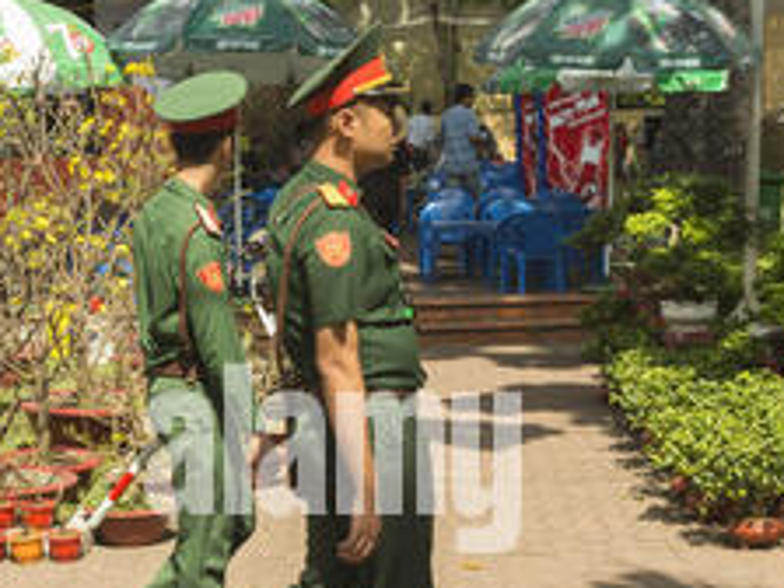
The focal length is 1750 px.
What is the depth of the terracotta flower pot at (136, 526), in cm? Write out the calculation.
Edges: (93, 533), (170, 533)
Physical size ≈ 39.6 cm
Size in the image = 170 - 93 = 77 px
Depth = focal length * physical size / size in the image = 1750 * 39.6 / 77 = 900.0 cm
